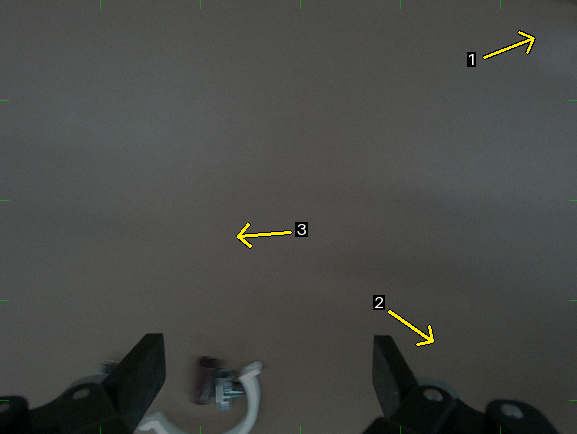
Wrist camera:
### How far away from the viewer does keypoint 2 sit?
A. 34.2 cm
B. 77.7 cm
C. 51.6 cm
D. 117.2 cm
C

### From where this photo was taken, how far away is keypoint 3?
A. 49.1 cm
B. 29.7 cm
A

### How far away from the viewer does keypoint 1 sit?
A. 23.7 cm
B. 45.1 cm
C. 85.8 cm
B

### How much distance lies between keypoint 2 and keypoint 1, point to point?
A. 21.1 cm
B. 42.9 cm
B

